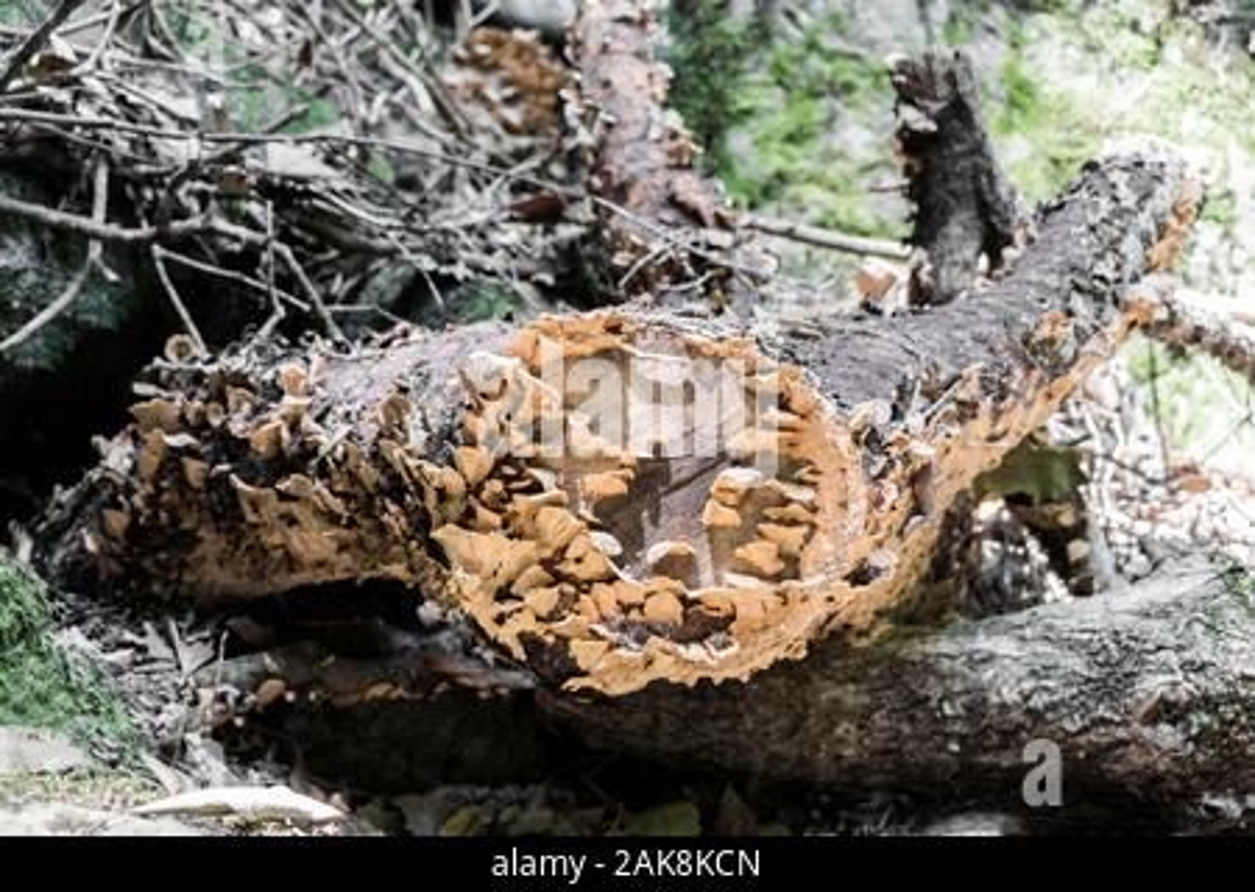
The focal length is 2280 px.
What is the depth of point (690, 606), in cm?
160.8
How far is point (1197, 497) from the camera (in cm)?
201.7
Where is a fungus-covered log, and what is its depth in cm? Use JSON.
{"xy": [623, 458], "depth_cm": 158.3}
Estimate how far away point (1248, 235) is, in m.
2.045
